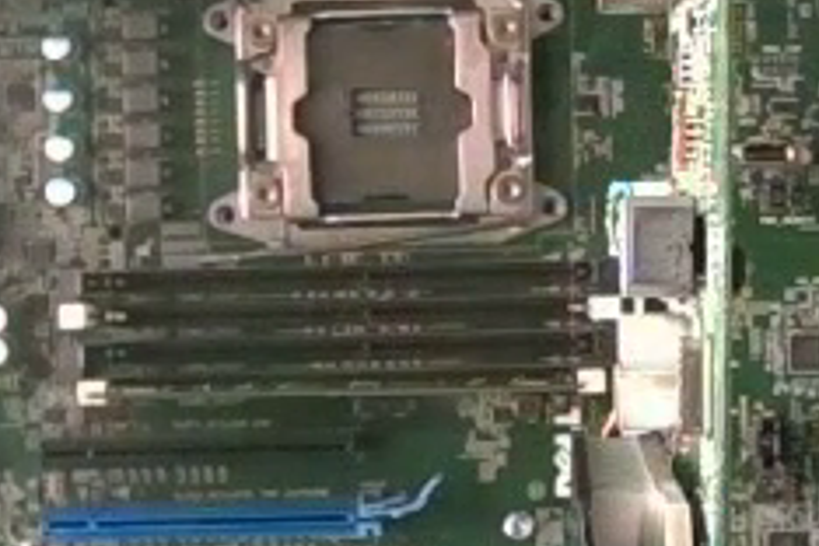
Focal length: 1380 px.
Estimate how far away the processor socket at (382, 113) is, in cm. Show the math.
Actual span ~ 8.3 cm
Endpoints: (241, 116), (531, 111)
Apparent span = sqrt((531 - 241)**2 + (116 - 111)**2) = 290 px
Depth = focal length * actual span / apparent span = 1380 * 8.3 / 290 = 39.5 cm
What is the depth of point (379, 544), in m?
0.404
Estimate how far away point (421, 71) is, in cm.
39.8
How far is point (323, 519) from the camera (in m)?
0.395
